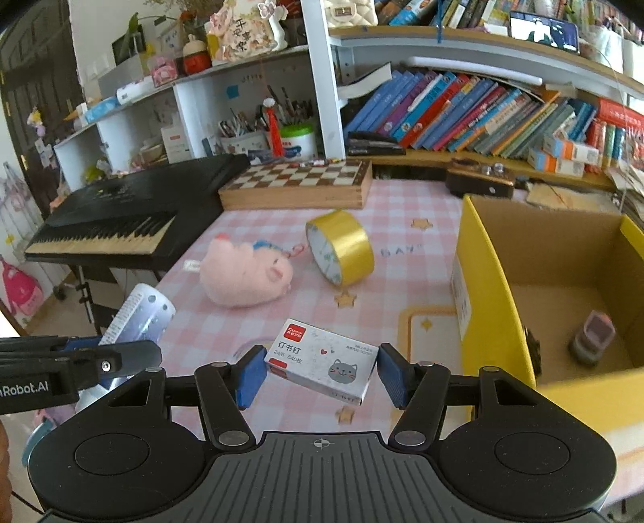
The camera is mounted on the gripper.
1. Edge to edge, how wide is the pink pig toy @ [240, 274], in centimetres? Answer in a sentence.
The pink pig toy @ [240, 274] has a width of 7.2 cm.
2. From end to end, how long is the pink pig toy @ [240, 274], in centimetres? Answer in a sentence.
Along its longest axis, the pink pig toy @ [240, 274] measures 10.8 cm.
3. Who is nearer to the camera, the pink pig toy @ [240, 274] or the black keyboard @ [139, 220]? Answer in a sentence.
Between the pink pig toy @ [240, 274] and the black keyboard @ [139, 220], the lens is nearest to the pink pig toy.
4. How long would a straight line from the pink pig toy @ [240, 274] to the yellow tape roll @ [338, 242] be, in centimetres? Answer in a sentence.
As the crow flies, the pink pig toy @ [240, 274] to the yellow tape roll @ [338, 242] is 11.3 cm.
